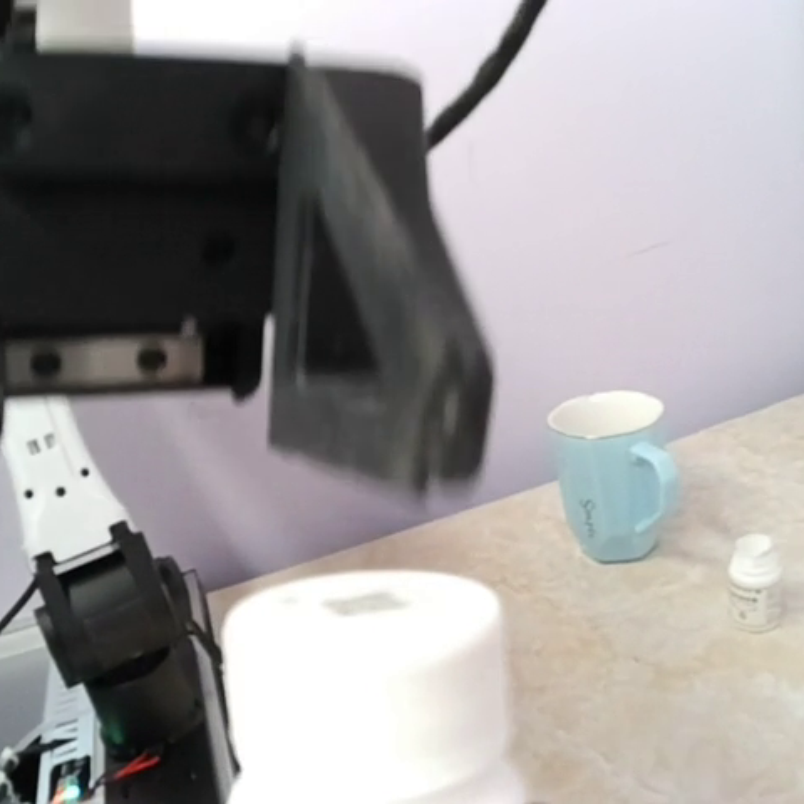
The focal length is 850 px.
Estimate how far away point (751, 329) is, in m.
0.848
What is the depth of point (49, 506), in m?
0.446
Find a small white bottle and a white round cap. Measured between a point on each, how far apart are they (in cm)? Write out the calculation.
Small white bottle: pixel (756, 602), depth: about 50.0 cm
White round cap: pixel (365, 677), depth: about 6.4 cm
Offset across the image: about 26.3 cm
Depth offset = 50.0 - 6.4 = 43.6 cm
Straight-line distance = sqrt(offset across the image^2 + depth offset^2) = sqrt(26.3^2 + 43.6^2) = 50.9 cm
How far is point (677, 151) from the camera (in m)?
0.769
